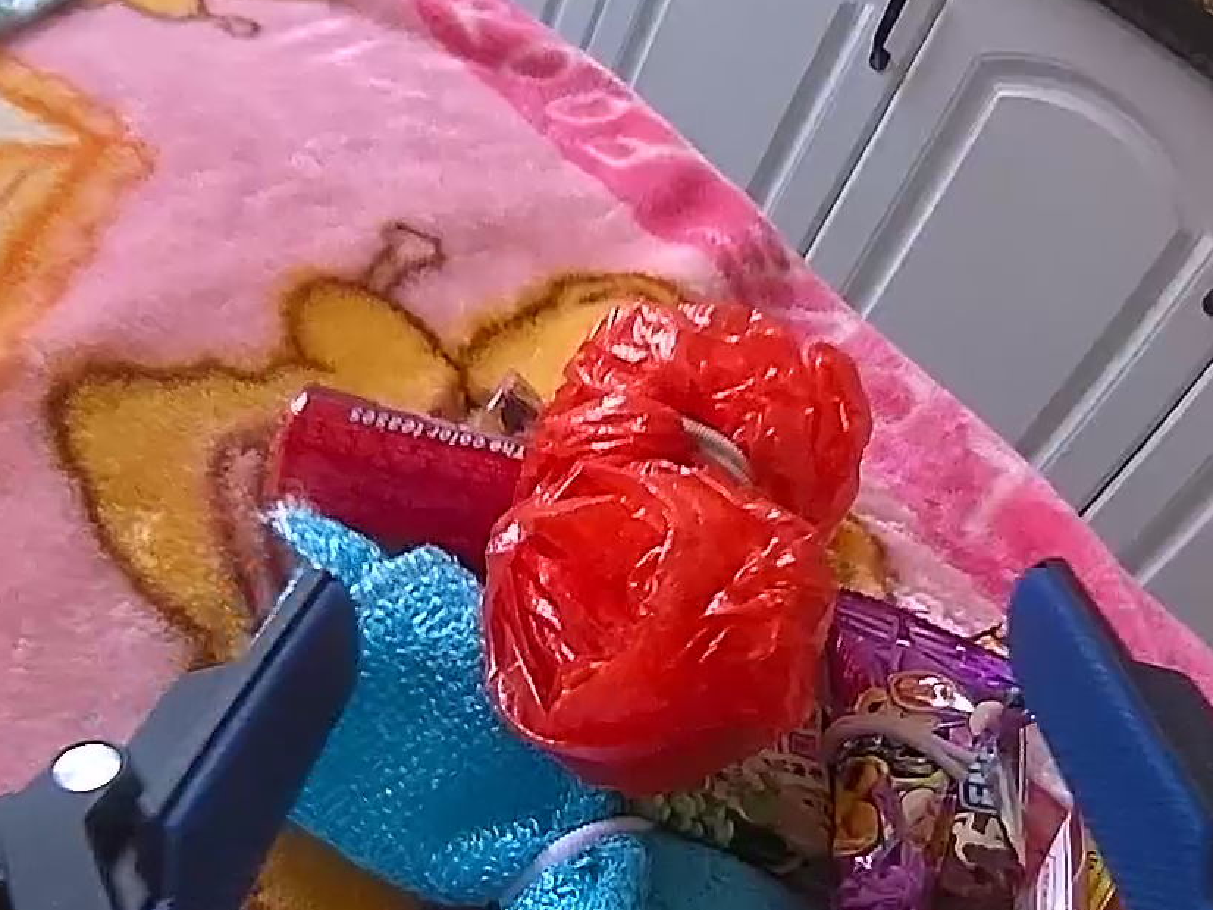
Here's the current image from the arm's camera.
In the real world, how wide is the red plastic bag? Use m. Roughly is fine. Probably around 0.05 m.
How far off is the red plastic bag from whoever took this picture? Use m. Roughly is fine. About 0.11 m from the camera.
